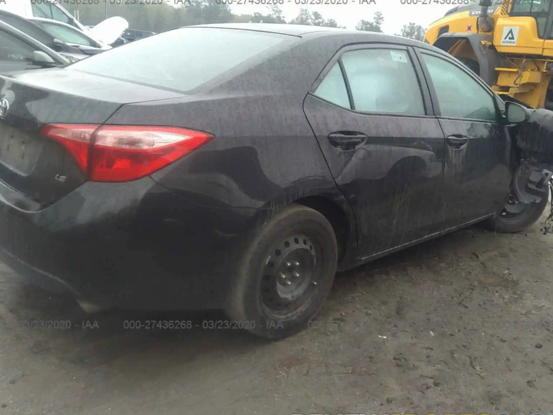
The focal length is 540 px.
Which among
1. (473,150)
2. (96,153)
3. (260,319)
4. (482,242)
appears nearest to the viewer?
(96,153)

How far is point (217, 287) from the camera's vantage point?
2.50 meters

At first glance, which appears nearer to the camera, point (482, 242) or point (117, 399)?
point (117, 399)

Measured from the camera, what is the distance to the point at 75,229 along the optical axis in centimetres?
221

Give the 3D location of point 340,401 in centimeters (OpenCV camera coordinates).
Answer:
(29, 87, 246)

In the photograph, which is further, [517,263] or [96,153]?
[517,263]

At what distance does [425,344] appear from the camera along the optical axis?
2945 mm

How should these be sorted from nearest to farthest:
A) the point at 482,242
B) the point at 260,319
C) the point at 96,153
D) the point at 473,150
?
the point at 96,153
the point at 260,319
the point at 473,150
the point at 482,242

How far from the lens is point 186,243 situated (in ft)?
7.62

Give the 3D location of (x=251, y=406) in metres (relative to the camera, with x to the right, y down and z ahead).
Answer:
(-0.11, 0.87, 2.41)

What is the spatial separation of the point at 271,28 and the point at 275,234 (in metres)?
1.31

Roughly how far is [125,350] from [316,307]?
1.01m

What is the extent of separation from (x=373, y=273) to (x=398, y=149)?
1.03 metres

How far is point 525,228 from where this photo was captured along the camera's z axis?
4.83 meters

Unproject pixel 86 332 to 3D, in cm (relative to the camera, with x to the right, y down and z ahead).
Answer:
(-98, 64, 288)

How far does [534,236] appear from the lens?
4714 millimetres

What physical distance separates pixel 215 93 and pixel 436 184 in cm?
166

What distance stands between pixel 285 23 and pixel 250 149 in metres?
1.35

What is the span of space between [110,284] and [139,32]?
2341cm

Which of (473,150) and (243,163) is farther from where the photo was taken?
(473,150)

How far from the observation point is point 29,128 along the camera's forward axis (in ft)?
7.86

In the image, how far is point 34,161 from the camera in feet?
7.80

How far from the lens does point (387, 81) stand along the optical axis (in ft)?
10.6
